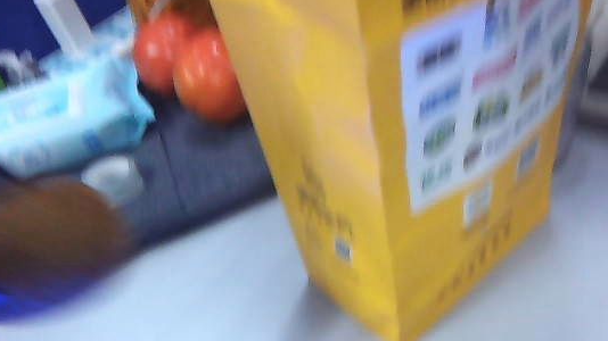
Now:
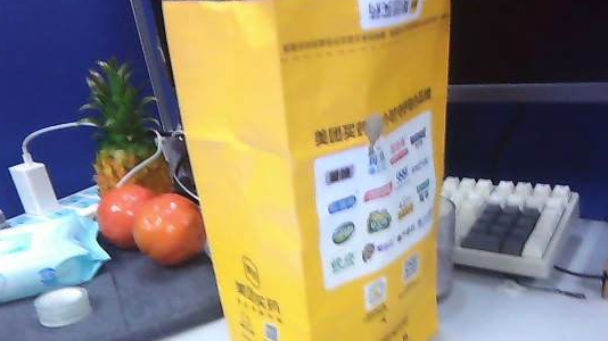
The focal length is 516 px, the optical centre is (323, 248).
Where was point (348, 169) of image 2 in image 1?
[453, 42]
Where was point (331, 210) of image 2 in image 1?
[424, 109]
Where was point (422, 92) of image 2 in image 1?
out of view
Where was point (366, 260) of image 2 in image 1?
[468, 167]
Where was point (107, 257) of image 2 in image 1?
[151, 115]
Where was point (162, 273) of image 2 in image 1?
[214, 133]
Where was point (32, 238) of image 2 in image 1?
[68, 93]
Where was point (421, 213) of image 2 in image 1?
[552, 79]
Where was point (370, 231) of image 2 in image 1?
[478, 126]
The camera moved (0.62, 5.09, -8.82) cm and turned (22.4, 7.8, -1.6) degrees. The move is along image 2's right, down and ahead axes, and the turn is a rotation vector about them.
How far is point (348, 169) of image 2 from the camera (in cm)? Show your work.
In image 1: (453, 42)
Lens distortion: small
Corrected for the turn = (453, 42) rotated by (-22.4, -7.8, 1.6) degrees = (376, 259)
Shift in y = 259 − 169 = 90 px
Pixels from centre = 259 − 248 = 11 px
Depth = (focal length × move down − pixels from centre × move ahead) / shift = (516 × 5.09 − 11 × (-8.82)) / 90 = (2626.44 − (-97.02)) / 90 = 2723.46 / 90 = 30.3 cm
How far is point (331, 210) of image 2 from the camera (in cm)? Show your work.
In image 1: (424, 109)
Lens distortion: small
Corrected for the turn = (424, 109) rotated by (-22.4, -7.8, 1.6) degrees = (351, 317)
Shift in y = 317 − 210 = 107 px
Pixels from centre = 317 − 248 = 69 px
Depth = (focal length × move down − pixels from centre × move ahead) / shift = (516 × 5.09 − 69 × (-8.82)) / 107 = (2626.44 − (-608.58)) / 107 = 3235.02 / 107 = 30.2 cm
